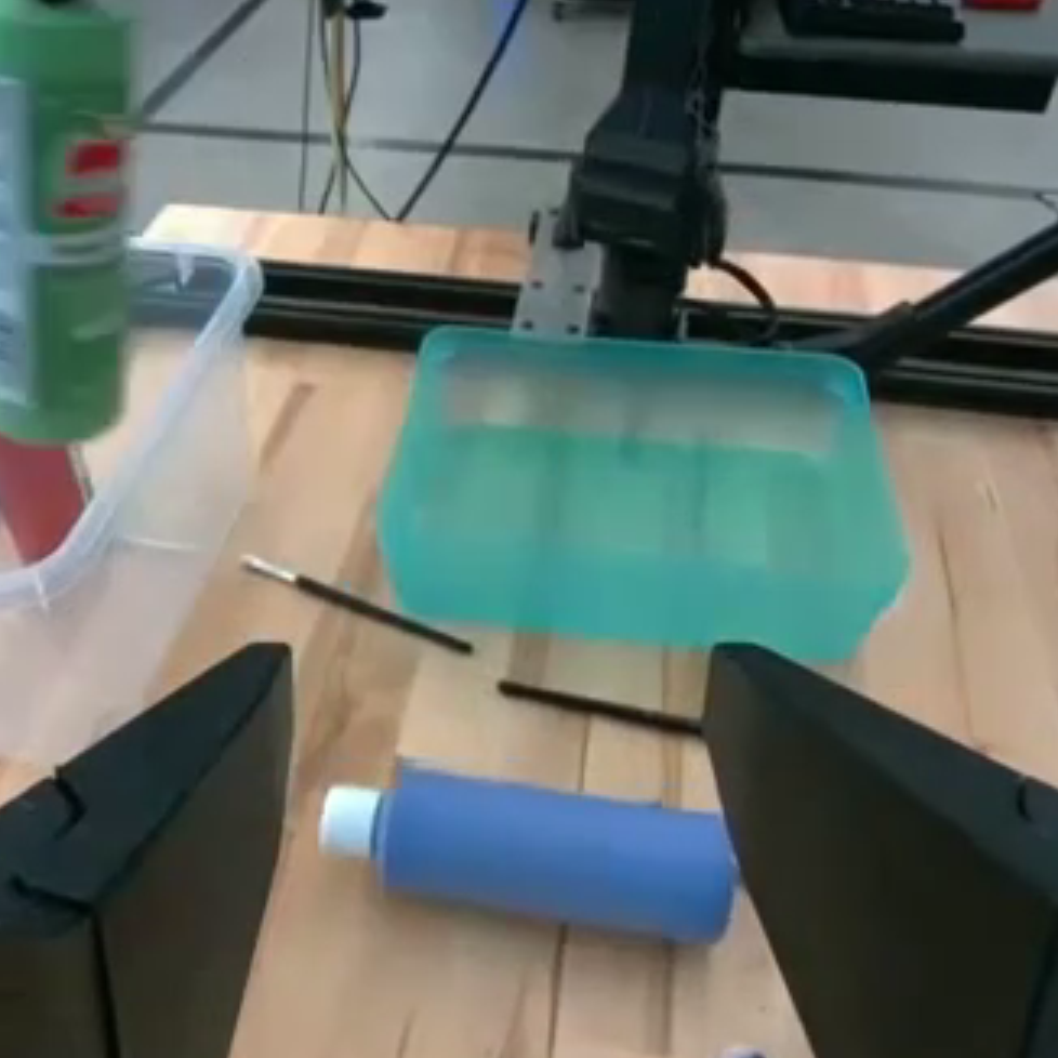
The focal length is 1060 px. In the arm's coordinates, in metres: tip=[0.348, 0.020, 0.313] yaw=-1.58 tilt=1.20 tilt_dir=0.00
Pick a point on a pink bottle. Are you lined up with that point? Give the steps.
Pink bottle: at (34, 488)
Where the gripper would land, going straight down: below the image
Offset right in the image ≈ -0.196 m
Offset up in the image ≈ 0.306 m
Image right, in the arm's axes = (cos(yaw), sin(yaw)) = (cos(-1.58), sin(-1.58)) = (-0.009, -1.000)
Image up, in the arm's axes = (-sin(yaw), cos(yaw)) = (1.000, -0.009)
Move = offset right * image right + offset up * image up = -0.196 * (-0.009, -1.000) + 0.306 * (1.000, -0.009) = (0.308, 0.193) m
New position = tip + move = (0.348, 0.020) + (0.308, 0.193) = (0.656, 0.213) m
Length of the move = sqrt(0.308^2 + 0.193^2) = 0.363 m
Lined up (within 0.02 m)? 0.363 >= 0.02, so no
